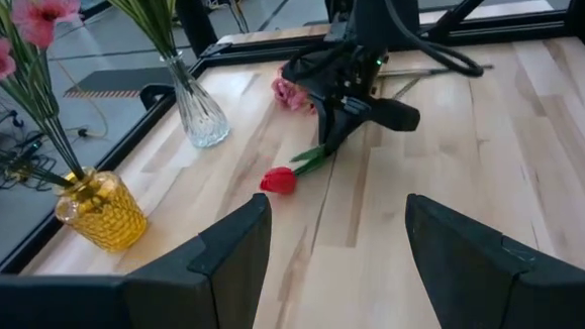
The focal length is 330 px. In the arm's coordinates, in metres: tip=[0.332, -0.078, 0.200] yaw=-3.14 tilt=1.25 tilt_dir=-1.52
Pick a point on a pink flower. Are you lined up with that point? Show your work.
Pink flower: at (36, 16)
Spot straight below the gripper: below the picture
Gap right in the picture ≈ -0.162 m
Gap up in the picture ≈ 0.119 m
Picture right, in the arm's axes = (cos(yaw), sin(yaw)) = (cos(-3.14), sin(-3.14)) = (-1.000, -0.002)
Picture up, in the arm's axes = (-sin(yaw), cos(yaw)) = (0.002, -1.000)
Move = gap right × picture right + gap up × picture up = -0.162 × (-1.000, -0.002) + 0.119 × (0.002, -1.000) = (0.162, -0.119) m
Target = tip + move = (0.332, -0.078) + (0.162, -0.119) = (0.494, -0.197) m
Distance to move = √(0.162² + (-0.119)²) = 0.201 m
Lined up (within 0.02 m)? 0.201 ≥ 0.02, so no
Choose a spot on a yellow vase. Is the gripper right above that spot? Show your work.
Yellow vase: at (97, 208)
Spot straight below the gripper: below the picture
Gap right in the picture ≈ -0.269 m
Gap up in the picture ≈ 0.161 m
Picture right, in the arm's axes = (cos(yaw), sin(yaw)) = (cos(-3.14), sin(-3.14)) = (-1.000, -0.002)
Picture up, in the arm's axes = (-sin(yaw), cos(yaw)) = (0.002, -1.000)
Move = gap right × picture right + gap up × picture up = -0.269 × (-1.000, -0.002) + 0.161 × (0.002, -1.000) = (0.269, -0.160) m
Target = tip + move = (0.332, -0.078) + (0.269, -0.160) = (0.601, -0.238) m
Distance to move = √(0.269² + (-0.160)²) = 0.313 m
Lined up (within 0.02 m)? 0.313 ≥ 0.02, so no
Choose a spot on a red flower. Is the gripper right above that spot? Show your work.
Red flower: at (279, 182)
Spot straight below the gripper: below the picture
Gap right in the picture ≈ -0.079 m
Gap up in the picture ≈ 0.211 m
Picture right, in the arm's axes = (cos(yaw), sin(yaw)) = (cos(-3.14), sin(-3.14)) = (-1.000, -0.002)
Picture up, in the arm's axes = (-sin(yaw), cos(yaw)) = (0.002, -1.000)
Move = gap right × picture right + gap up × picture up = -0.079 × (-1.000, -0.002) + 0.211 × (0.002, -1.000) = (0.079, -0.211) m
Target = tip + move = (0.332, -0.078) + (0.079, -0.211) = (0.411, -0.289) m
Distance to move = √(0.079² + (-0.211)²) = 0.225 m
Lined up (within 0.02 m)? 0.225 ≥ 0.02, so no
